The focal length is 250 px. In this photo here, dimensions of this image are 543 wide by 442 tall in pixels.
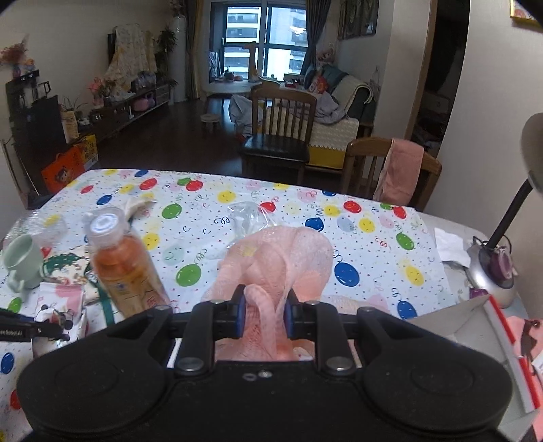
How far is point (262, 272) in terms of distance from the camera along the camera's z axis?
0.471 feet

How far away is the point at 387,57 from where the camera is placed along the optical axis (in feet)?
4.479

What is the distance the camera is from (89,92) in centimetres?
217.2

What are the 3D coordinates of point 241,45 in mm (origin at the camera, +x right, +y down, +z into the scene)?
(-475, -3415, 3726)

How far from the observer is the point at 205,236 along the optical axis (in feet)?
1.476

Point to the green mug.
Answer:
(22, 264)

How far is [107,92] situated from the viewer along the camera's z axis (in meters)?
2.404

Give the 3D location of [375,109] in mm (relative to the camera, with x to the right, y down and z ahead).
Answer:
(840, -937, 1662)

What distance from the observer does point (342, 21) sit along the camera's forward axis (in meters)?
2.654

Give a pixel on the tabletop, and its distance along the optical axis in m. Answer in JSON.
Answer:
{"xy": [373, 237], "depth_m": 0.474}

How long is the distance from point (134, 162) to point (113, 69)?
1598 millimetres

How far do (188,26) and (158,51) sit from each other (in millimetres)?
763

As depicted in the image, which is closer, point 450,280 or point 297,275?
point 297,275

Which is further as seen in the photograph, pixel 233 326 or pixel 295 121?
pixel 295 121

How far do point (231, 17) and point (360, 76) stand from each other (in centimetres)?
317.3

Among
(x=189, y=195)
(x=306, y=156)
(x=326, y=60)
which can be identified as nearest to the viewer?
(x=189, y=195)

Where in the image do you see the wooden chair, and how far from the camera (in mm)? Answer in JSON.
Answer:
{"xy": [283, 125], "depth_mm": 1705}

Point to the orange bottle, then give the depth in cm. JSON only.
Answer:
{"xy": [125, 268], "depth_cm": 20.8}

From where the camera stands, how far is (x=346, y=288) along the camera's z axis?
38.1 cm

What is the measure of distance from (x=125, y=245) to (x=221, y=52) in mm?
5000

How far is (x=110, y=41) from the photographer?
6.995 feet
